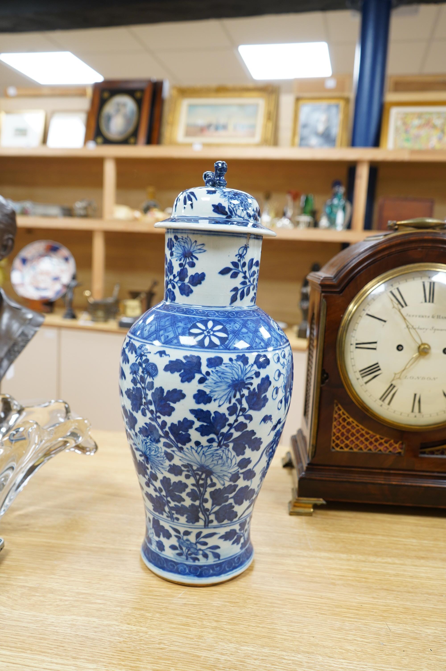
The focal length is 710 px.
The blue and white porcelain vase at pixel (204, 389) — depth?
It's 692mm away.

Give me the range from the camera to the pierced lattice panel on clock at pixel (309, 368).
957mm or so.

What is the distance between the blue and white porcelain vase at pixel (204, 389) and the vase lid at pixel (216, 208), measured point to point?
Approximately 186mm.

I want to know how far point (416, 575) is from the camera.
It's about 771mm away.

What's the z-distance of the vase lid at pixel (216, 208) from the camera?
Depth: 723mm.

Compare the depth of the vase foot rim at pixel (196, 580) and the small metal figurine at pixel (305, 304); which is closer to the camera?
The vase foot rim, by the look of it.

Which object has the greater depth, point (411, 110) or point (163, 106)?
Point (163, 106), by depth.

